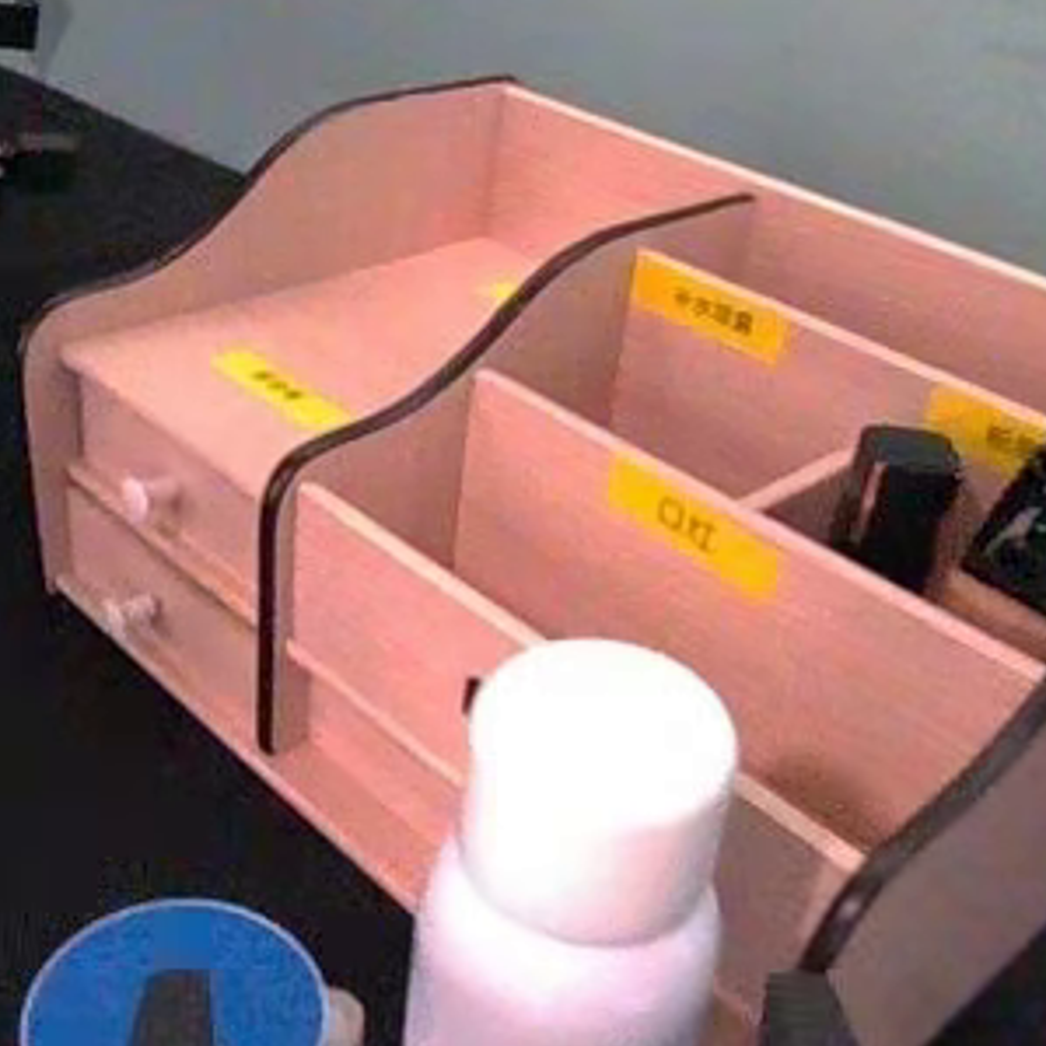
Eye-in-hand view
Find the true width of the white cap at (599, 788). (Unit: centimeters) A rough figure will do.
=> 3 cm
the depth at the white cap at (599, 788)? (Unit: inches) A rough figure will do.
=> 7 in
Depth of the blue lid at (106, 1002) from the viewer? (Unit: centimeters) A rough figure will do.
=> 25 cm
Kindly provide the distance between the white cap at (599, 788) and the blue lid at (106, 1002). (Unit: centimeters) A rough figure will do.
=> 12 cm
